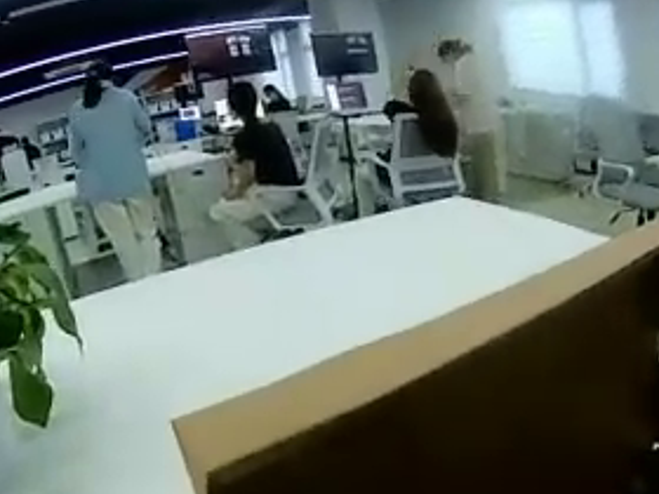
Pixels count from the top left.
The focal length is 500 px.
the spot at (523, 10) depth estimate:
4544 millimetres.
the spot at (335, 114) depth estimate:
3581 millimetres.
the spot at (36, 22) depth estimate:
4271 millimetres.
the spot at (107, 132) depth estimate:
2430 millimetres.
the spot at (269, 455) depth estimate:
109 millimetres.
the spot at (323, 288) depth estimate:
832 millimetres.
